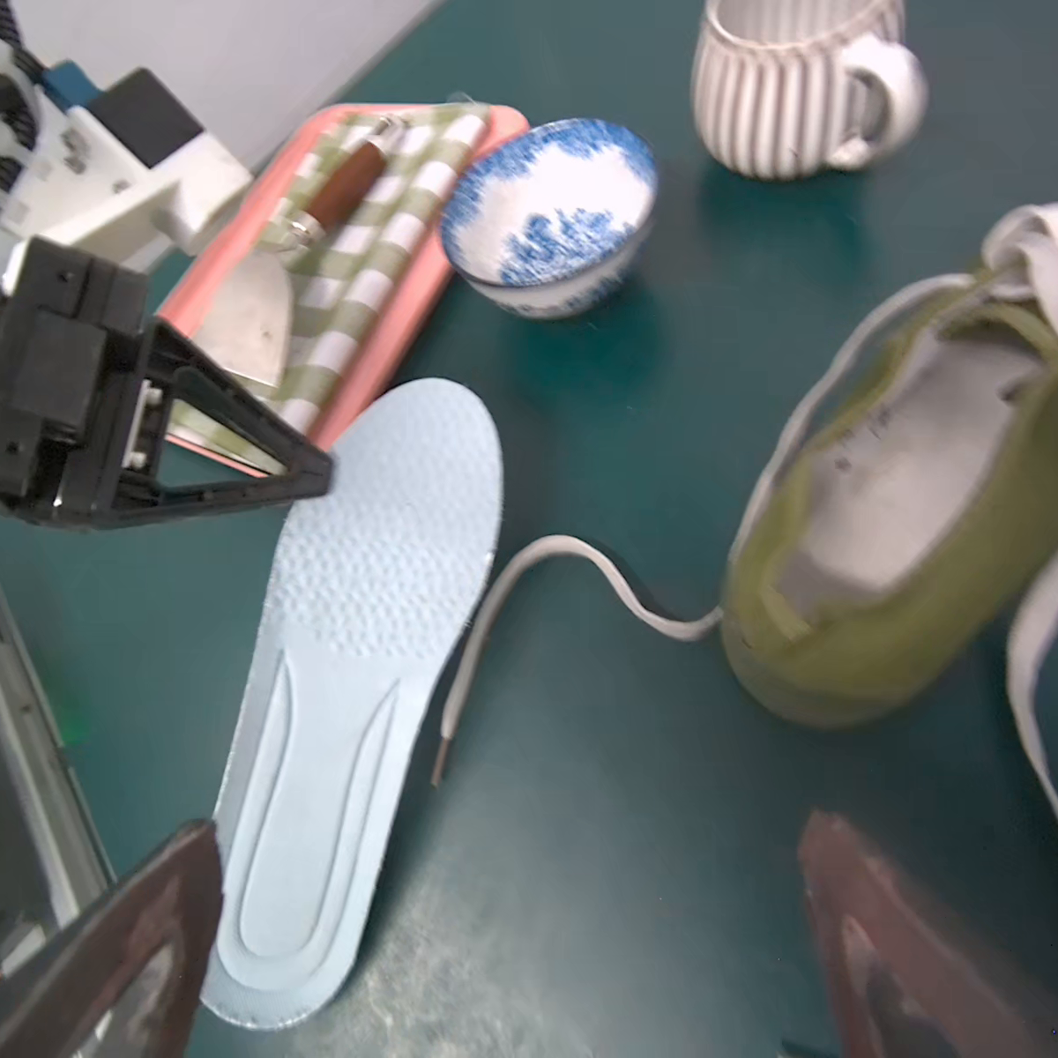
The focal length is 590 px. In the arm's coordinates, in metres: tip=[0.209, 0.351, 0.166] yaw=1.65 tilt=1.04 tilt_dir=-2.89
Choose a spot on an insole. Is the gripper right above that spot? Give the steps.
Insole: pixel (383, 556)
Where the gripper would land: (613, 890)
Error right in the picture ≈ -0.080 m
Error up in the picture ≈ 0.113 m
Picture right, in the arm's axes = (cos(yaw), sin(yaw)) = (cos(1.65), sin(1.65)) = (-0.079, 0.997)
Picture up, in the arm's axes = (-sin(yaw), cos(yaw)) = (-0.997, -0.079)
Move = error right × picture right + error up × picture up = -0.080 × (-0.079, 0.997) + 0.113 × (-0.997, -0.079) = (-0.106, -0.089) m
New position = tip + move = (0.209, 0.351) + (-0.106, -0.089) = (0.103, 0.262) m
Distance to move = √((-0.106)² + (-0.089)²) = 0.138 m
Lined up (within 0.02 m)? 0.138 ≥ 0.02, so no
